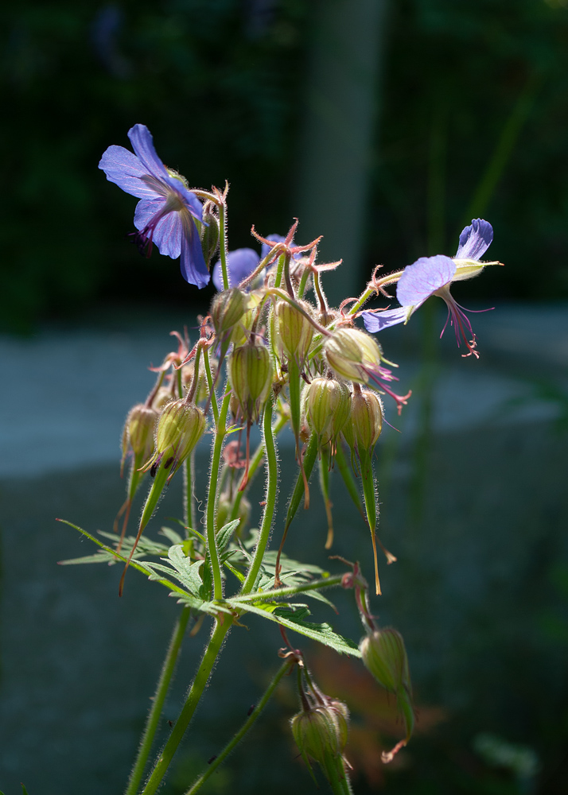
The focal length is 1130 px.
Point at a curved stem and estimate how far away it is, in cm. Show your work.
Pixel: (213, 497)
Edge pixels: (213, 597), (229, 390)
Apparent size = sqrt((229 - 213)^2 + (597 - 390)^2) = 208 px
Real size ≈ 3.7 cm
Distance = focal length * real size / apparent size = 1130 * 3.7 / 208 = 20.1 cm
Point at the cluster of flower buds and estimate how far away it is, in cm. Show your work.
Pixel: (321, 731)
Edge pixels: (306, 671), (334, 781)
Apparent size = sqrt((334 - 306)^2 + (781 - 671)^2) = 114 px
Real size ≈ 2.2 cm
Distance = focal length * real size / apparent size = 1130 * 2.2 / 114 = 21.8 cm
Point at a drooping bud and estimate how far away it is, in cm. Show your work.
Pixel: (390, 674)
Edge pixels: (379, 630), (406, 742)
Apparent size = sqrt((406 - 379)^2 + (742 - 630)^2) = 115 px
Real size ≈ 2.1 cm
Distance = focal length * real size / apparent size = 1130 * 2.1 / 115 = 20.6 cm
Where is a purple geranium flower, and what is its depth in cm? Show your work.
Pixel: (159, 203)
Edge pixels: (129, 130), (204, 286)
Apparent size = sqrt((204 - 129)^2 + (286 - 130)^2) = 173 px
Real size ≈ 3.3 cm
Distance = focal length * real size / apparent size = 1130 * 3.3 / 173 = 21.6 cm
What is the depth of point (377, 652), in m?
0.204
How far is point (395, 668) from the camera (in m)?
0.203
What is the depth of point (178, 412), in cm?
21.0
